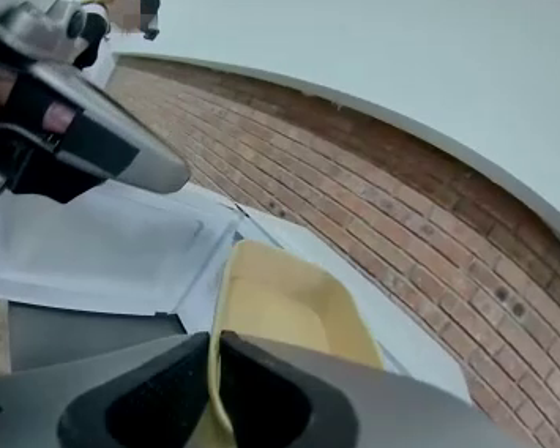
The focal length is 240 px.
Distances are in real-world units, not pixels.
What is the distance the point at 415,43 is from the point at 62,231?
3.222 ft

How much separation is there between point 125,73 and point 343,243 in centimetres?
304.7

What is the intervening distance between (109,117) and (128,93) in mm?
2707

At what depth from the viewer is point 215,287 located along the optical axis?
0.418m

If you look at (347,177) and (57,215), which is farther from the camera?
(347,177)

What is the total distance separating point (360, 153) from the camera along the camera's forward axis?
0.803m

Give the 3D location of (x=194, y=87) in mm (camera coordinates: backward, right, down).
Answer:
(-1327, -513, -888)

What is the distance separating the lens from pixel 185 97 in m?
1.359

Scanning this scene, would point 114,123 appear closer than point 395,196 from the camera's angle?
Yes

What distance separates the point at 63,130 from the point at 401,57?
87.4 cm

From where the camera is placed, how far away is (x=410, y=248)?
27.40 inches

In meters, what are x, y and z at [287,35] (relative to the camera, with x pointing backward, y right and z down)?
(-0.854, 0.071, -0.784)

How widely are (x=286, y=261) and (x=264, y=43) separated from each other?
1.097 metres

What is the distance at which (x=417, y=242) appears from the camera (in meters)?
0.690

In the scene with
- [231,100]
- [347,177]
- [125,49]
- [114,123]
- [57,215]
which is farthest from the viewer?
[125,49]

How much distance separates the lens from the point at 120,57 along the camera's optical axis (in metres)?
2.354

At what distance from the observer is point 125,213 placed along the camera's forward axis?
24.8cm

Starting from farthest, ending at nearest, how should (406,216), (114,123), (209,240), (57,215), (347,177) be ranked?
1. (347,177)
2. (406,216)
3. (209,240)
4. (57,215)
5. (114,123)

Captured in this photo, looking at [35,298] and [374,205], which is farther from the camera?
[374,205]

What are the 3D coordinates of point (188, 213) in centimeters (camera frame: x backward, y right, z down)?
(-30.2, -12.1, -1.3)

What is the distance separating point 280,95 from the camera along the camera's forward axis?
3.260 feet

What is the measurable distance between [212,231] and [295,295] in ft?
0.588

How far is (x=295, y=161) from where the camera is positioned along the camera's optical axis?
3.010ft
